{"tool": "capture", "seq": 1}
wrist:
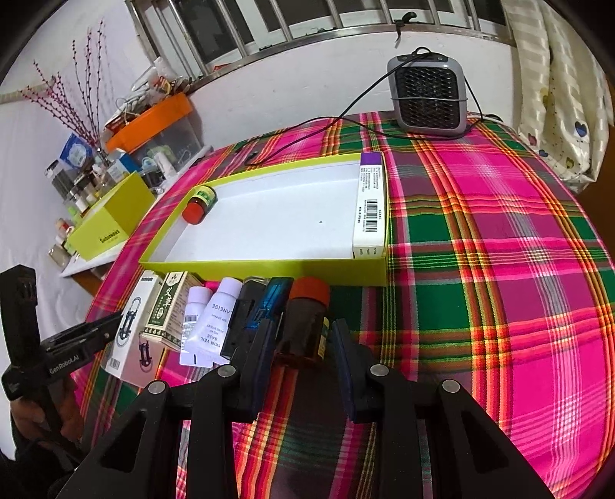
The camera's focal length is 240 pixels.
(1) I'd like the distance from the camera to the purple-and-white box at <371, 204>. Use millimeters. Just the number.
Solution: 171
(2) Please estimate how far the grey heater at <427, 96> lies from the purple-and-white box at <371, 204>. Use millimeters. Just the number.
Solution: 244
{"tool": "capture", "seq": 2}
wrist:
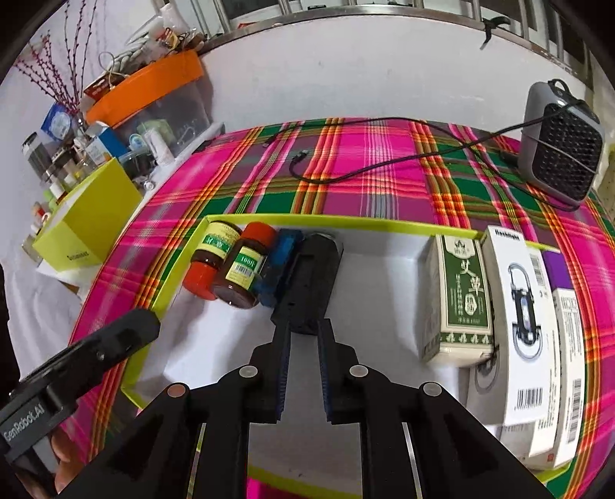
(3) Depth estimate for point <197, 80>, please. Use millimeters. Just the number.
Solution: 394
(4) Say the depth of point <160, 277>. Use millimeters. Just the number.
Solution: 202
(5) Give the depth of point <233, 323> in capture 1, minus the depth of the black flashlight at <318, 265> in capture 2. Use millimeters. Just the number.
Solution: 22
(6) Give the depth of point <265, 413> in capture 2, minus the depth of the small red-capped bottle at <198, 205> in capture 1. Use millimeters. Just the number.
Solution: -231
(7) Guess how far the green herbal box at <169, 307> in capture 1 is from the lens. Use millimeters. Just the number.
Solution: 177
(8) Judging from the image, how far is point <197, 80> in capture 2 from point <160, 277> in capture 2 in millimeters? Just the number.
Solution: 504
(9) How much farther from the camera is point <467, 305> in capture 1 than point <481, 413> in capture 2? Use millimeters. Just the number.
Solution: 64
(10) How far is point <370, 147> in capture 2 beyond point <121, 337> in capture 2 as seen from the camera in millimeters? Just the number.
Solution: 172
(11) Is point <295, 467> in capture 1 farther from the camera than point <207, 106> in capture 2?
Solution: No
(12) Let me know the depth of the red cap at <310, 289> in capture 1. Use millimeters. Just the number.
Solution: 151
